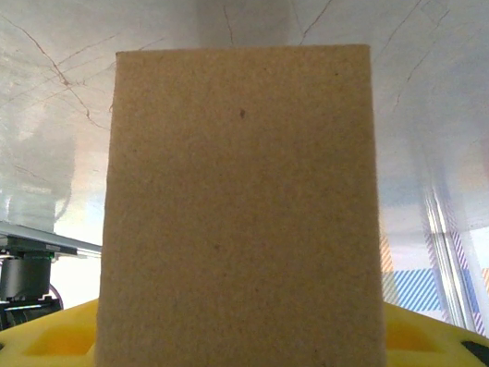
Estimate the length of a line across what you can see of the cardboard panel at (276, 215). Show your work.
Physical size ≈ 4.3 cm
Endpoints: (104, 215), (378, 215)
Size in pixels = 378 − 104 = 274 px
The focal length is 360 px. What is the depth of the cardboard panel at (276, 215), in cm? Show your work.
Distance from the camera = focal length × physical size ÷ size in pixels = 360 × 4.3 ÷ 274 = 5.6 cm
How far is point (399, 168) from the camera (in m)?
0.23
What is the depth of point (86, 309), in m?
0.07
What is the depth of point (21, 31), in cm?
8.8
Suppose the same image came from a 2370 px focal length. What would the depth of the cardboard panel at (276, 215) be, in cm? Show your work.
Distance from the camera = focal length × physical size ÷ size in pixels = 2370 × 4.3 ÷ 274 = 37.2 cm
